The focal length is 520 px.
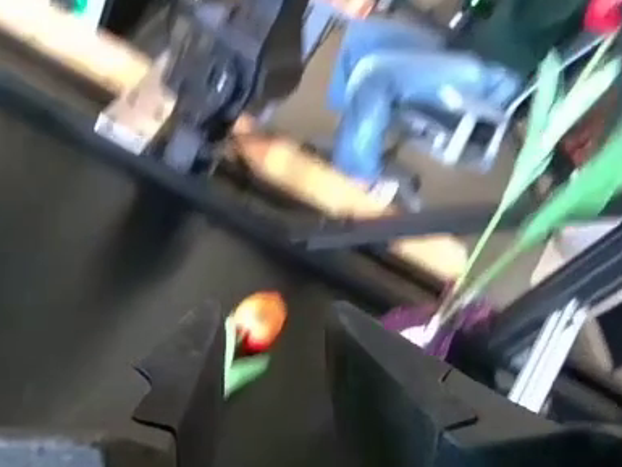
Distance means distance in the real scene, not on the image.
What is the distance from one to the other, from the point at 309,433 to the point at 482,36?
152.9cm

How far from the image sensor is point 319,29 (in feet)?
4.559

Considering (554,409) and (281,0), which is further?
(554,409)

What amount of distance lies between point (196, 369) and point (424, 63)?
187.4 cm

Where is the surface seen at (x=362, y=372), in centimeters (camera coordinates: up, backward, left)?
(-2.2, -8.4, -0.8)

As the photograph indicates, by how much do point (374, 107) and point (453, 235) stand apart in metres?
1.498

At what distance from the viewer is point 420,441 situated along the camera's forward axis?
6.7 cm

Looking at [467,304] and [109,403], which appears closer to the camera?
[109,403]

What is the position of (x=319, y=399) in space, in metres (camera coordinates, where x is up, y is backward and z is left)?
(-0.129, -0.409, -0.005)

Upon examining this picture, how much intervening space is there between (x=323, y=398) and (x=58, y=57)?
1.348 feet

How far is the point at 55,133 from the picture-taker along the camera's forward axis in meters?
0.445

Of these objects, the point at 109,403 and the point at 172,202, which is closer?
the point at 109,403

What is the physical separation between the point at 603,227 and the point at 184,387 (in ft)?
1.615

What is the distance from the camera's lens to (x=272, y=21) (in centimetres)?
39.2

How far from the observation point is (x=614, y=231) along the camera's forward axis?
46.2 centimetres

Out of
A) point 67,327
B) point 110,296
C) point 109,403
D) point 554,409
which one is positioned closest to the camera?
point 109,403

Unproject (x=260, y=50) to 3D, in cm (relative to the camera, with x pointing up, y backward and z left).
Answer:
(13.8, -39.4, 3.9)

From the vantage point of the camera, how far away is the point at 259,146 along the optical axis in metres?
0.594

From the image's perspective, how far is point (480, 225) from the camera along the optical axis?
0.460m

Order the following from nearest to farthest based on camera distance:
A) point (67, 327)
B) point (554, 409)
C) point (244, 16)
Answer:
1. point (67, 327)
2. point (244, 16)
3. point (554, 409)

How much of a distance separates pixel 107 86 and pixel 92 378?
1.025 ft

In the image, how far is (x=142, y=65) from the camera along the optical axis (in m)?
0.591

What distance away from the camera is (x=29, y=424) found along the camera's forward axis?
0.914 ft
